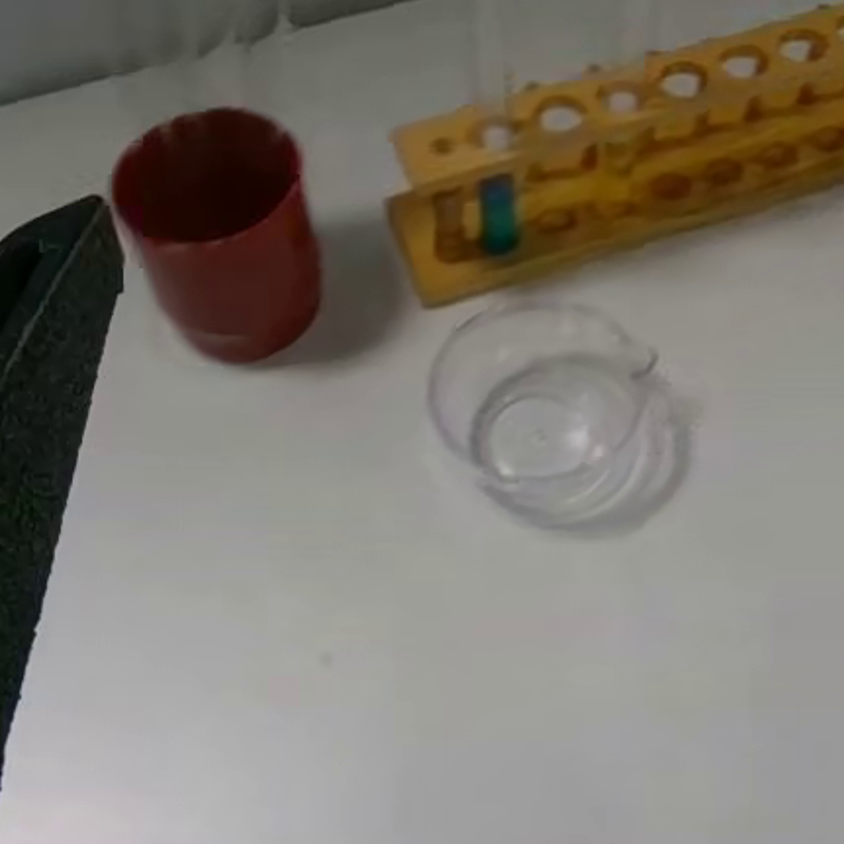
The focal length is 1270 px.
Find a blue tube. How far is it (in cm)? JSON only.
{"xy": [496, 210], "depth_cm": 57.5}
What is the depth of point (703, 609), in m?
0.487
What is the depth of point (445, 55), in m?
0.683
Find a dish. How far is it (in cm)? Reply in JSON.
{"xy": [553, 410], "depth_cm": 54.4}
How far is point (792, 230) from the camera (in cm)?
59.8
